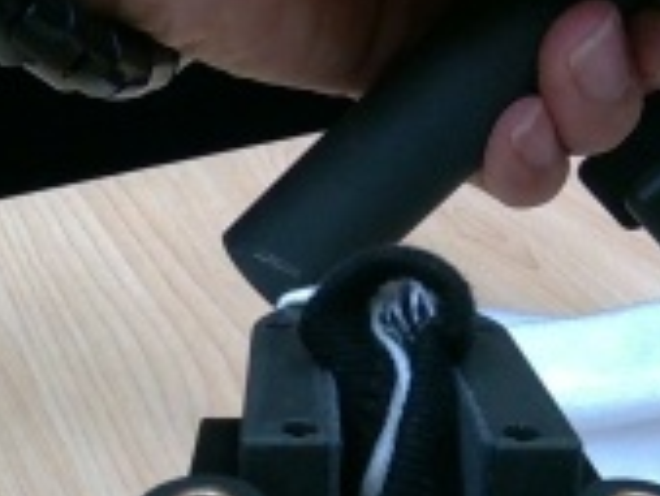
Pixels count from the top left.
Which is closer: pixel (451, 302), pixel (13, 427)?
pixel (451, 302)
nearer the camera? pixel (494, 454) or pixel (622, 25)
pixel (494, 454)
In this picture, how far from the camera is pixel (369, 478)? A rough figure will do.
approx. 86 millimeters
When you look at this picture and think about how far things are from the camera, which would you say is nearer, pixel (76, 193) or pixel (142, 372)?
pixel (142, 372)
